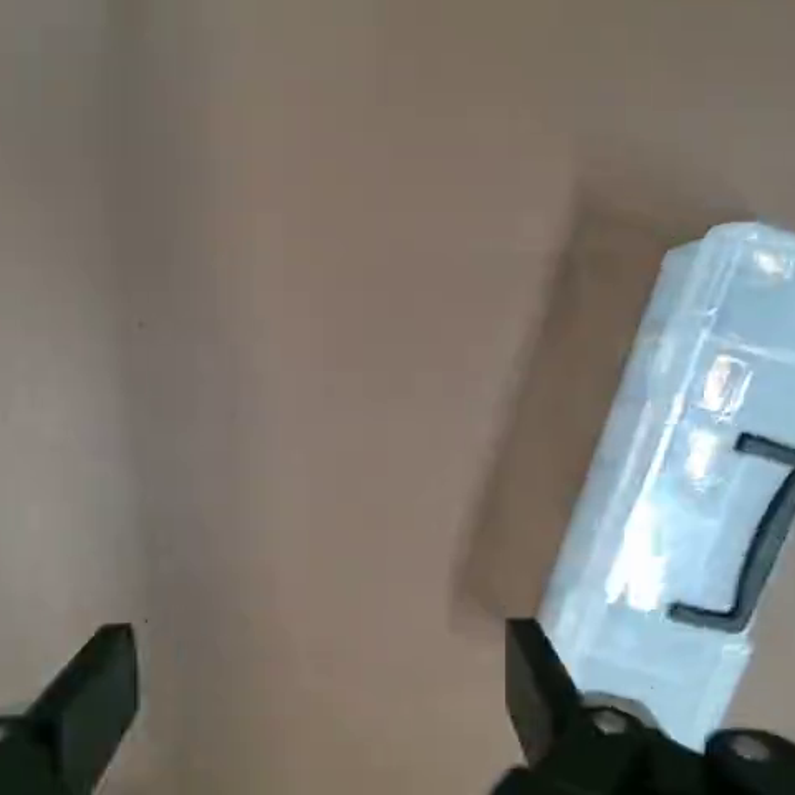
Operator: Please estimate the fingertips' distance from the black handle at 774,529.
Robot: ~360 millimetres.
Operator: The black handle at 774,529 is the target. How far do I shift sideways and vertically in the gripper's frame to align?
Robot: 265 millimetres right and 54 millimetres down.
